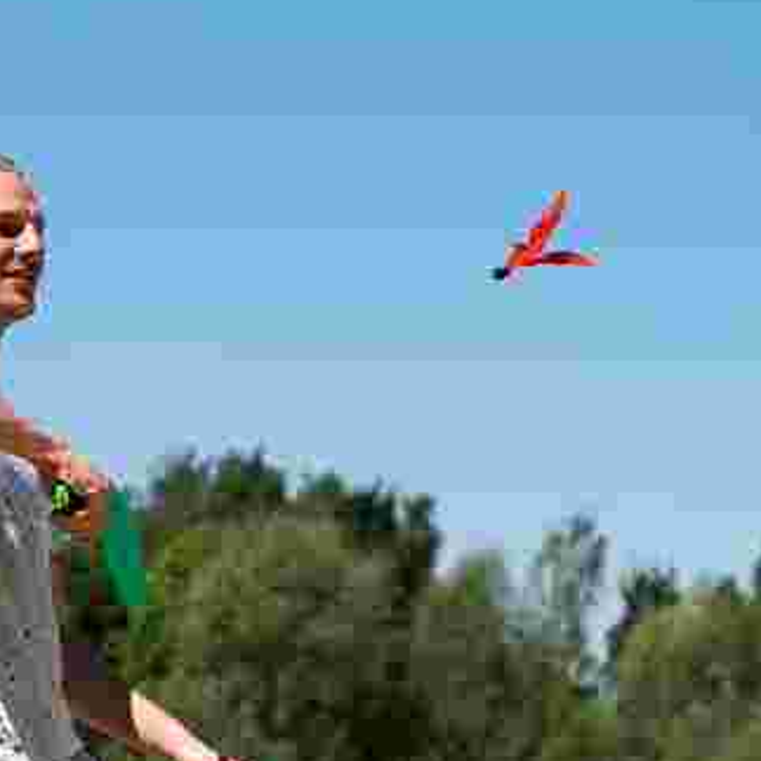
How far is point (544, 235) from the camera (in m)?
6.441
